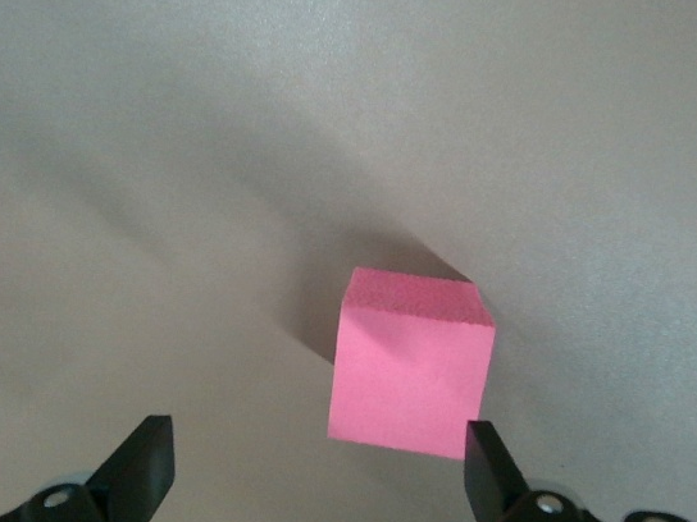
The z-distance from the camera to pixel (441, 44) is 22 cm.
From where the picture was taken, pixel (363, 500) is about 28 cm away.
The straight-line distance between pixel (169, 335) and pixel (303, 325) is 8 cm.
The depth of pixel (40, 58) is 24 cm.
The camera sees pixel (169, 335) at a depth of 27 cm.
How much farther pixel (303, 325) is than pixel (645, 131) from the camera: 4 cm.
A straight line from pixel (645, 131) to pixel (363, 500) would be 24 cm long.
The distance of pixel (441, 44) from pixel (472, 324) is about 13 cm.
